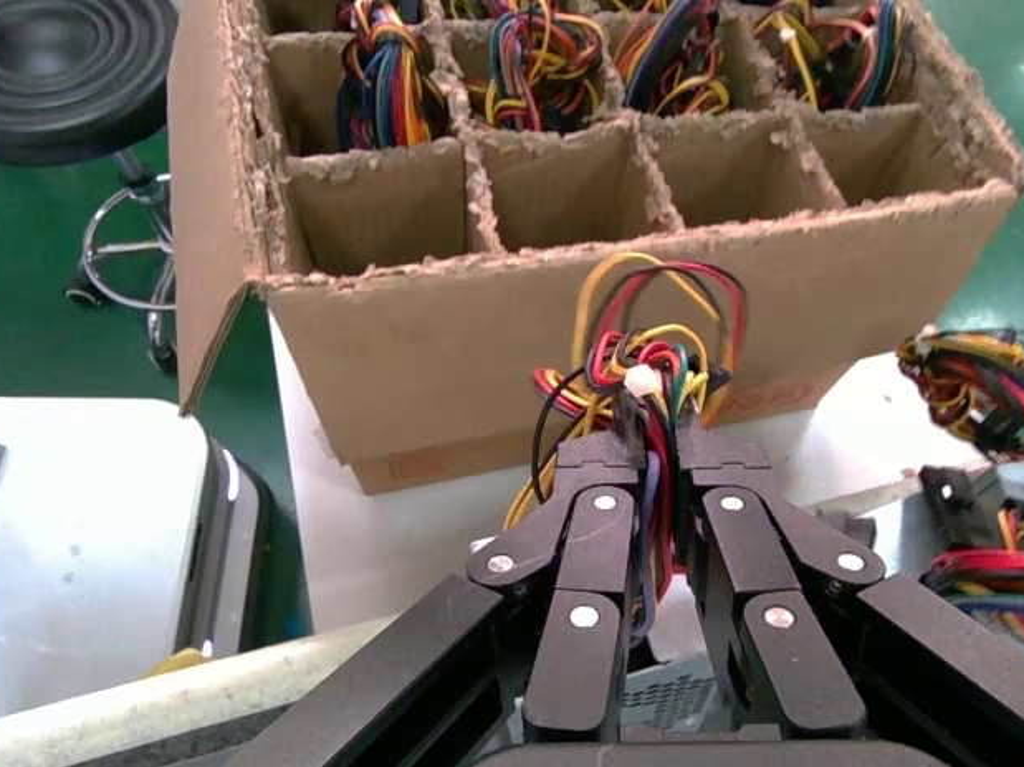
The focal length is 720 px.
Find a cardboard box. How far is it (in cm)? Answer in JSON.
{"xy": [467, 273], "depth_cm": 31.0}
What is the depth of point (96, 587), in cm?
88.4
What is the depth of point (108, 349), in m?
1.337
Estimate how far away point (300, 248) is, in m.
0.361
